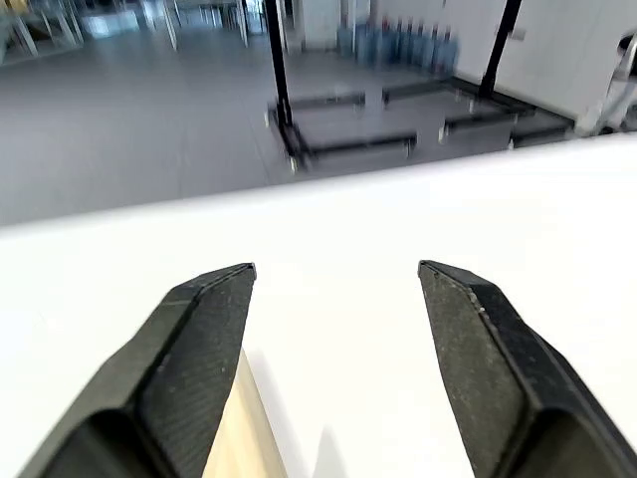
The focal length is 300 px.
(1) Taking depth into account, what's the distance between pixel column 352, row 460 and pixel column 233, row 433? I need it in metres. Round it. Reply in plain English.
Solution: The distance of pixel column 352, row 460 from pixel column 233, row 433 is about 0.06 m.
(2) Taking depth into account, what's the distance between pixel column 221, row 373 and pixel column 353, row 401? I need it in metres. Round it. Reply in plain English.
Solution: The distance of pixel column 221, row 373 from pixel column 353, row 401 is about 0.11 m.
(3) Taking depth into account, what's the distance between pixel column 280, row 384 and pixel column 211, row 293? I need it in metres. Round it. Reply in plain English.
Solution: The distance of pixel column 280, row 384 from pixel column 211, row 293 is about 0.12 m.
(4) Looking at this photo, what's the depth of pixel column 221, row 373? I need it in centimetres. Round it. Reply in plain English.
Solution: The distance between the lens and pixel column 221, row 373 is 8 cm.
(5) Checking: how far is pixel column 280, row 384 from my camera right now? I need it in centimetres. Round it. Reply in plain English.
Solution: In camera coordinates, pixel column 280, row 384 has a depth of 17 cm.
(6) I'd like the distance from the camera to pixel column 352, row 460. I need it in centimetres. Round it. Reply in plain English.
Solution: The distance from the camera to pixel column 352, row 460 is 15 cm.
